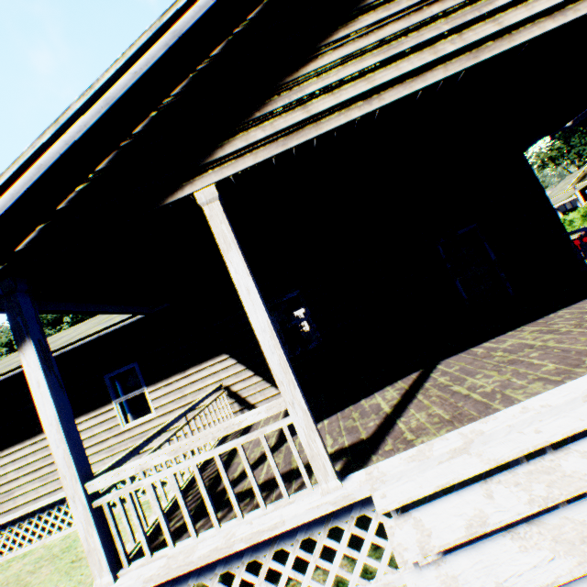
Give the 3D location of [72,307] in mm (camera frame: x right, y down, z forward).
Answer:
(-3549, 229, 4723)

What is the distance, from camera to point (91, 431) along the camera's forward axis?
26.8ft

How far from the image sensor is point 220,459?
3.09m

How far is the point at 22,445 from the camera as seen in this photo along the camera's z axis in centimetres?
826

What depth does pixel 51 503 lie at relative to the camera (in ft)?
26.8

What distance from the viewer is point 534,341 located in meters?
4.58

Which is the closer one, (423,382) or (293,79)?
(293,79)

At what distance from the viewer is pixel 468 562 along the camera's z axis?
7.23 ft

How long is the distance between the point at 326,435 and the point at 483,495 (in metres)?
2.36

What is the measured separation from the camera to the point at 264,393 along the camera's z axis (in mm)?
7953

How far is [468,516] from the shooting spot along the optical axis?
2.34 meters

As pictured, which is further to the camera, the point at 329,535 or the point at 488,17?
the point at 329,535

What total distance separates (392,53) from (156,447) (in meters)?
6.06

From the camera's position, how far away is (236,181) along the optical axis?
3.35m

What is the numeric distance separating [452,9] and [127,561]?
6.87 m

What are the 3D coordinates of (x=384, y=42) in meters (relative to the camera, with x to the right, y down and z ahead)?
(1.01, -2.77, 3.25)

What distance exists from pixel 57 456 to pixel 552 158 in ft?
284

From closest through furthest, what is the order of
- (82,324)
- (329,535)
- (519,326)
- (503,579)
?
1. (503,579)
2. (329,535)
3. (519,326)
4. (82,324)

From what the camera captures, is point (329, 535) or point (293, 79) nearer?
point (293, 79)

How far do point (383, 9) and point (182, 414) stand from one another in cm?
668

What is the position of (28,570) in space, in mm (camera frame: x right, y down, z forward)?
(-6163, 6441, 6836)

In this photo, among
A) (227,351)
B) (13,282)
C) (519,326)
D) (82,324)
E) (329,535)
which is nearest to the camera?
(13,282)

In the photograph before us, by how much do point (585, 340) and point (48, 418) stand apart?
6595 millimetres
